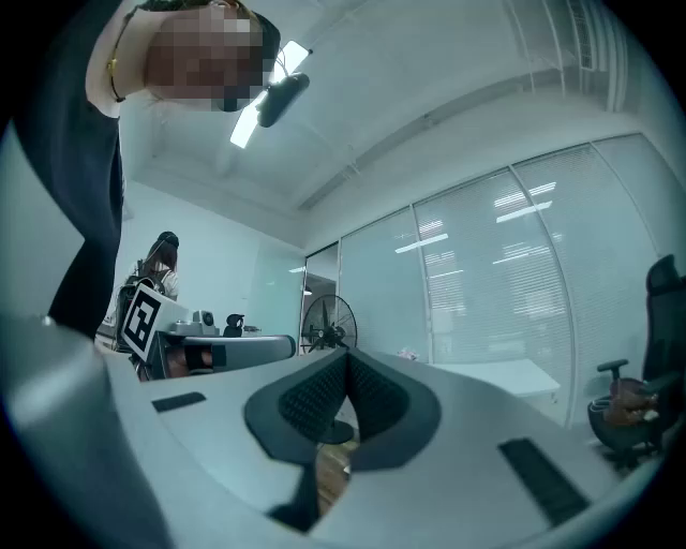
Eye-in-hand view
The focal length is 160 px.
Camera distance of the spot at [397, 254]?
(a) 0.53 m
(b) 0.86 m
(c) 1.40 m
(c) 1.40 m
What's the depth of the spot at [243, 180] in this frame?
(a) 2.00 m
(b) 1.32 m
(a) 2.00 m
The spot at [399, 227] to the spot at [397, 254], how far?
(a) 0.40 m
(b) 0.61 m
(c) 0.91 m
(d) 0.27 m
(d) 0.27 m
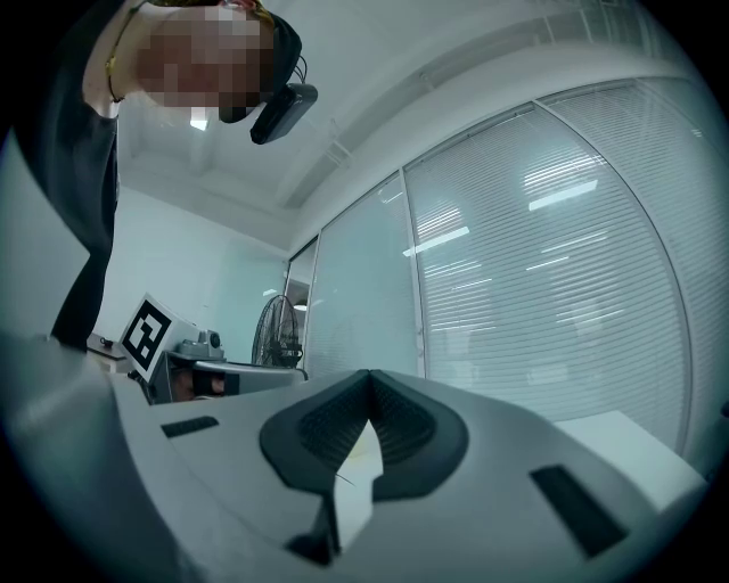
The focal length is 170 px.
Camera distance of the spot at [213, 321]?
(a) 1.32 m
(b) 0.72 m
(a) 1.32 m
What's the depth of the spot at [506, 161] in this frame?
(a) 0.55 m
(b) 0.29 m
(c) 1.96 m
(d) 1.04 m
(a) 0.55 m
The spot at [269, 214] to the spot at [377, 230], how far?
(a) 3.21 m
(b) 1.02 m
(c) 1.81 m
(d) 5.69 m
(c) 1.81 m
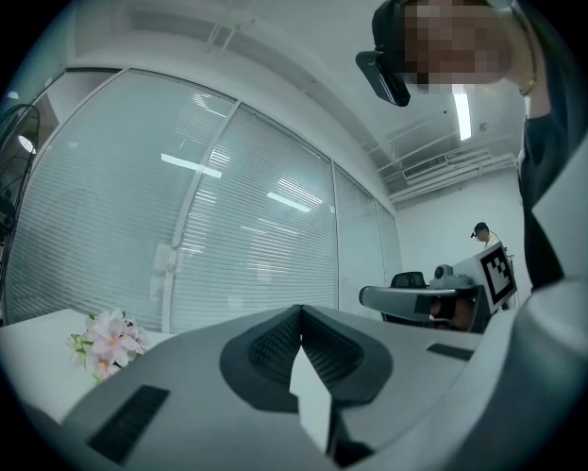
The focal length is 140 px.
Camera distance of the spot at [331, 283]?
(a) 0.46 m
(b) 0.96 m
(b) 0.96 m
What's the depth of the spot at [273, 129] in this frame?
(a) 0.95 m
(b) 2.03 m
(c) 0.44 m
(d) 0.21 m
(a) 0.95 m
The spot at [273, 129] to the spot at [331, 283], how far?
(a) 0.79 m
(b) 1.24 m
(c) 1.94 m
(b) 1.24 m
